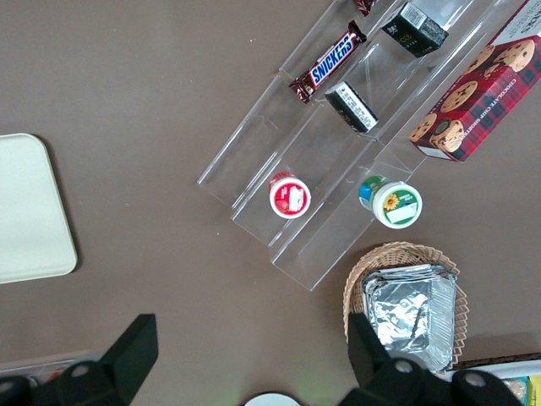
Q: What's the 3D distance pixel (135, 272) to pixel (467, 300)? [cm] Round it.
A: roughly 63 centimeters
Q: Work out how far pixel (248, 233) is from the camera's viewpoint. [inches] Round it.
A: roughly 24 inches
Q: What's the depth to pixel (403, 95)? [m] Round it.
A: roughly 0.56 meters
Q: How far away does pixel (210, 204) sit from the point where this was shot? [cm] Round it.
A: roughly 59 centimeters
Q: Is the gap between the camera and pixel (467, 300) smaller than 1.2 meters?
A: yes
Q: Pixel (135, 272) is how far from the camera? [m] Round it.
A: roughly 0.61 meters
